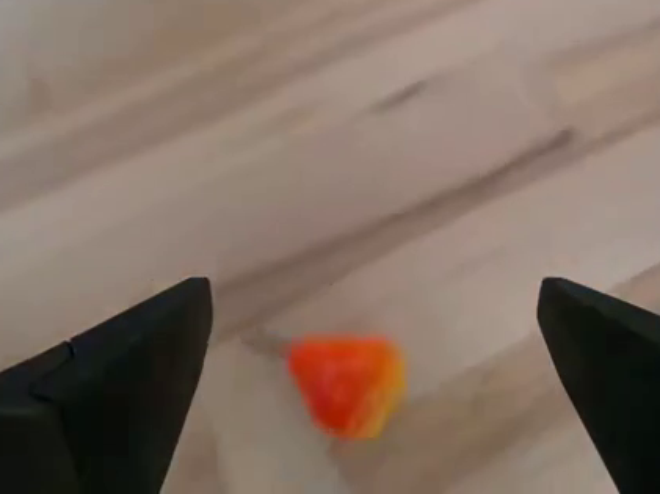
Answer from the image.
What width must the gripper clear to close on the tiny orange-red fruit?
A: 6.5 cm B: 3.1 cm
B

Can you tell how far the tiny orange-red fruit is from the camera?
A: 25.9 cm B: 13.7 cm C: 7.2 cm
B

